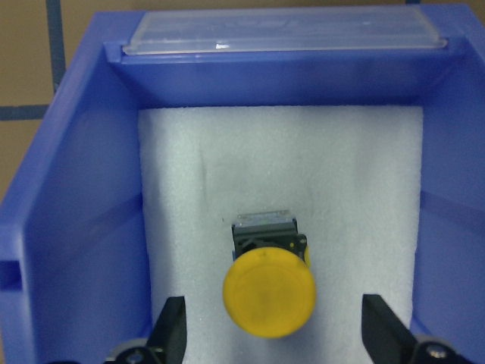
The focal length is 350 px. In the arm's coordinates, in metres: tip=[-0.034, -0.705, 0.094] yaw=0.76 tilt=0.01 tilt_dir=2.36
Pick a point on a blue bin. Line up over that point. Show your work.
Blue bin: pixel (74, 277)
Going straight down, the gripper lands at: (271, 309)
Gap right in the image ≈ -0.081 m
Gap up in the image ≈ 0.023 m
Image right, in the arm's axes = (cos(yaw), sin(yaw)) = (cos(0.76), sin(0.76)) = (0.725, 0.689)
Image up, in the arm's axes = (-sin(yaw), cos(yaw)) = (-0.689, 0.725)
Move = gap right × image right + gap up × image up = -0.081 × (0.725, 0.689) + 0.023 × (-0.689, 0.725) = (-0.075, -0.039) m
Target = tip + move = (-0.034, -0.705) + (-0.075, -0.039) = (-0.109, -0.744) m
Distance to move = √((-0.075)² + (-0.039)²) = 0.085 m
Lined up before moving (within 0.02 m)? 0.085 ≥ 0.02, so no
